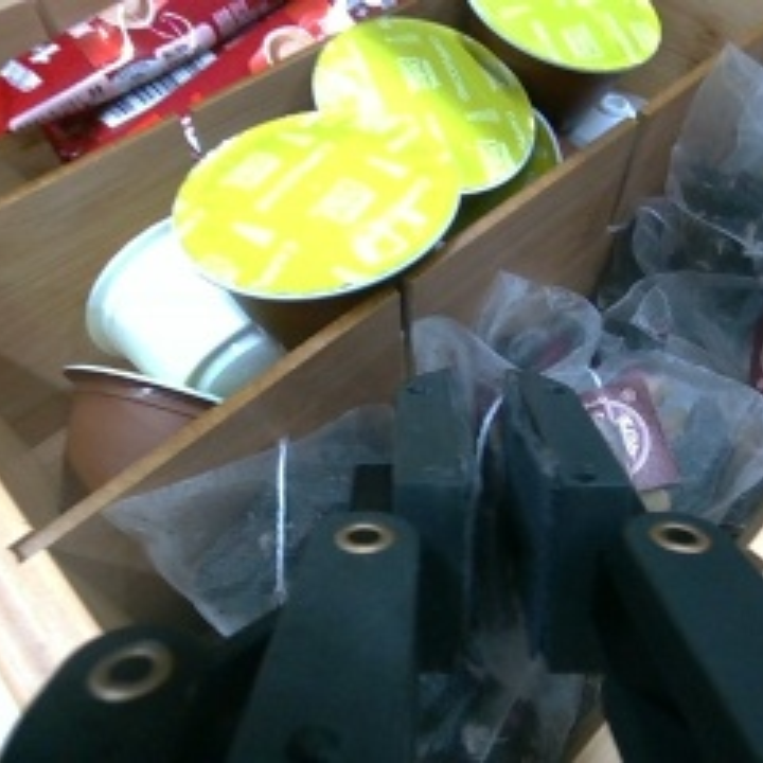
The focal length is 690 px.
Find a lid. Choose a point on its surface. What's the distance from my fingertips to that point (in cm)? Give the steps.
Where the fingertips would meet: pixel (473, 421), depth ≈ 11.2 cm
Lid: pixel (402, 68), depth ≈ 16.0 cm
Forward = object depth - fingertip depth = 16.0 - 11.2 = 4.8 cm
Right of the fingertips ≈ -1.3 cm
Down from the fingertips ≈ -7.9 cm
Distance = √(forward² + right² + down²) = √(4.8² + (-1.3)² + (-7.9)²) = 9.3 cm
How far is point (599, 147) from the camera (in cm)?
14.2
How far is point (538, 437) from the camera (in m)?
0.084
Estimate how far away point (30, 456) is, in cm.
15.7
